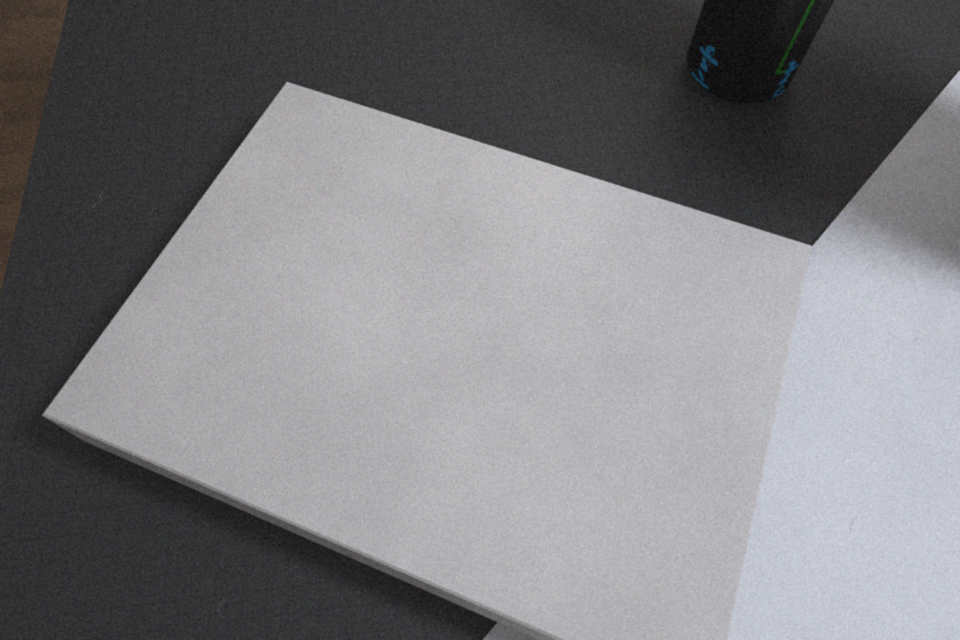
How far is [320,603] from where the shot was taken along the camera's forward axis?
0.233 meters

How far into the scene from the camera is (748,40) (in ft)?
0.999

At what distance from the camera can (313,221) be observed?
267 mm

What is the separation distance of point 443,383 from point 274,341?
6.2 cm

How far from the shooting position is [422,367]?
0.238m

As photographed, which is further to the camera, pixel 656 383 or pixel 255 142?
pixel 255 142

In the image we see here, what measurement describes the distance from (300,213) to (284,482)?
0.347ft

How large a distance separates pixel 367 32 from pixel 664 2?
0.161 m

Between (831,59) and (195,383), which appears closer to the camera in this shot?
(195,383)

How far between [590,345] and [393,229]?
3.45 inches

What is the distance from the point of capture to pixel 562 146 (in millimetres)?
326

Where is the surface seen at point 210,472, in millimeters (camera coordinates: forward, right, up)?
(221, -87, -49)

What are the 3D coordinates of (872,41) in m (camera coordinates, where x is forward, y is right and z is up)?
(0.360, 0.205, 0.146)

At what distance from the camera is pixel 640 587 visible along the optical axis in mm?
206

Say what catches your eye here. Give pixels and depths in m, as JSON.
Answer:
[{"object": "box", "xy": [460, 371], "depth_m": 0.238}]

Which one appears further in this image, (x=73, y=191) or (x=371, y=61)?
(x=371, y=61)

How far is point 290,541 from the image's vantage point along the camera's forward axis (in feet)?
0.795

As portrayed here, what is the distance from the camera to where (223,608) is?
0.762 feet
